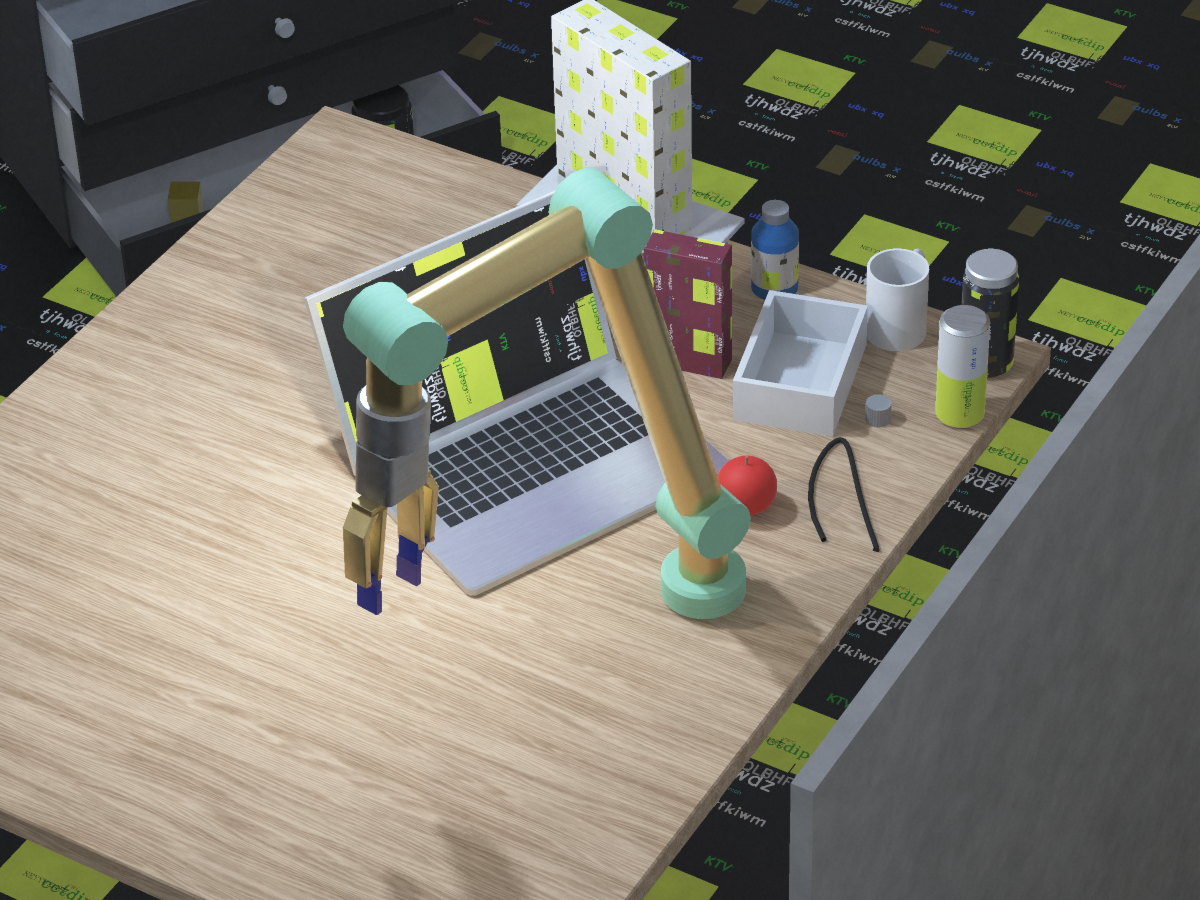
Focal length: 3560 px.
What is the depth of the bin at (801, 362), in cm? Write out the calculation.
Physical span ~ 12.1 cm
Endpoints: (744, 353), (855, 371)
Apparent span = sqrt((855 - 744)**2 + (371 - 353)**2) = 112 px
Distance = focal length * physical span / apparent span = 3560 * 12.1 / 112 = 384.6 cm
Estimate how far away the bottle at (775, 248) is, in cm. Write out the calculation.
Physical span ~ 10.4 cm
Endpoints: (775, 200), (775, 290)
Apparent span = 290 - 200 = 90 px
Distance = focal length * physical span / apparent span = 3560 * 10.4 / 90 = 411.4 cm
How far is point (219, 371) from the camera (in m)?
3.933
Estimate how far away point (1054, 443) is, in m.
3.072
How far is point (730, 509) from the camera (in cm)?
353.6
